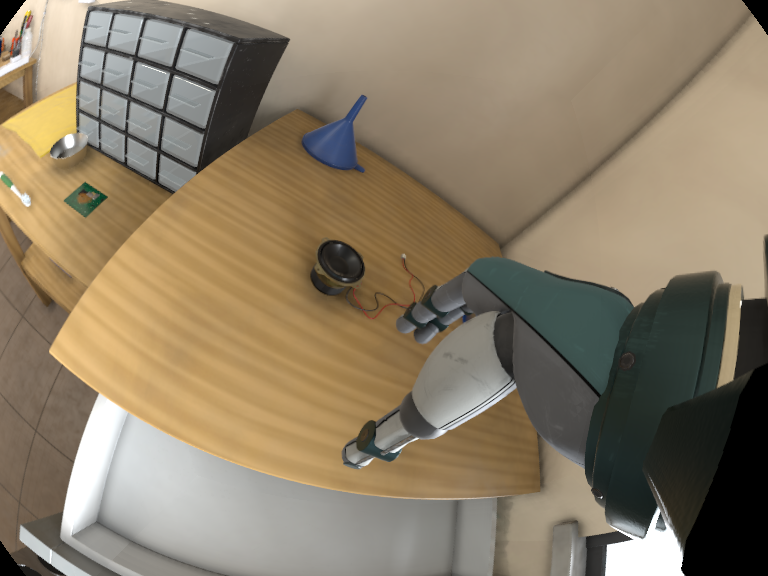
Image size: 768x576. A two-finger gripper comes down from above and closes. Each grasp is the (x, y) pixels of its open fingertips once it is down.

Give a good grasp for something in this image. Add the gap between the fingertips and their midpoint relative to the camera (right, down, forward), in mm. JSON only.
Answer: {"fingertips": [[303, 253], [358, 293]], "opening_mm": 75, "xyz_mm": [-58, -16, 299]}

